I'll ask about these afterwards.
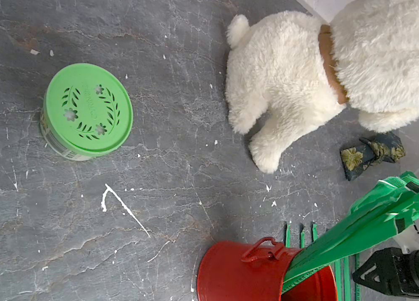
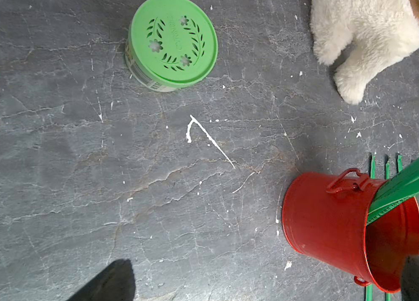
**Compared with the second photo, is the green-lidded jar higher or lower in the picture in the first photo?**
Lower.

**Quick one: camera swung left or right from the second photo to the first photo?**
Right.

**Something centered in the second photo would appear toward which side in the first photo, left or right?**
Left.

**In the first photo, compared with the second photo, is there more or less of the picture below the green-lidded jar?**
Less.

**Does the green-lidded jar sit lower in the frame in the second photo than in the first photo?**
No.

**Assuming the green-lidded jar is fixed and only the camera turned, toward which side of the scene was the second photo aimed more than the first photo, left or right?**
Left.

